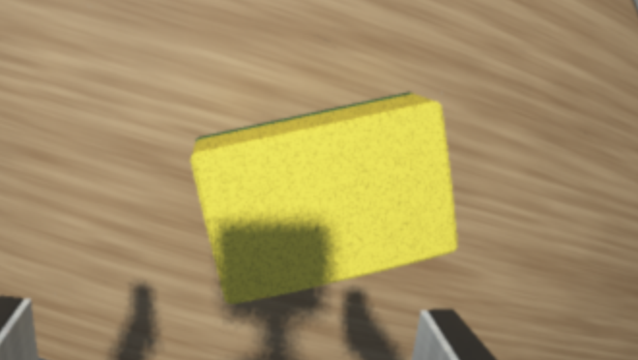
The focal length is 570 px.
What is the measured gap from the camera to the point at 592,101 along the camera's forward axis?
0.29 metres

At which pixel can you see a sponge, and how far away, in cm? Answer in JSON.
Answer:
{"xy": [325, 196], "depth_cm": 23.7}

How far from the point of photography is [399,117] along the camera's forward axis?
9.19 inches

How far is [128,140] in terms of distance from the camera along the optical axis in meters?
0.26

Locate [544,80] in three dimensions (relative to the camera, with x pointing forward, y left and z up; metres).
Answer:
(0.282, -0.119, 0.050)

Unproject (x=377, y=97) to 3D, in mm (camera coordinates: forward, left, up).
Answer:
(269, -28, 39)

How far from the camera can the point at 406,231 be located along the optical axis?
0.811ft

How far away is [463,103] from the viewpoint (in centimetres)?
27.7

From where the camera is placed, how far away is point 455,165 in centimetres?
28.5

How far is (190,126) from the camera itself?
25.8 centimetres

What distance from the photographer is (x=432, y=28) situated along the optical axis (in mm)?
265
